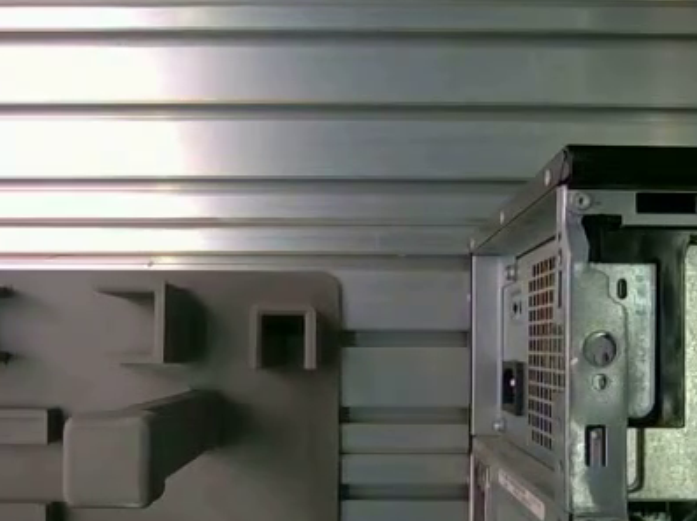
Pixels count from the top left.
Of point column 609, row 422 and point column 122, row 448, point column 122, row 448 is lower.
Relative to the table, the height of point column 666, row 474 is 15.4 cm.
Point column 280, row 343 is 1.5 cm above the table.
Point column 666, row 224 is 16.5 cm above the table.
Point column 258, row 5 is 0.0 cm above the table.
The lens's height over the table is 35.9 cm.
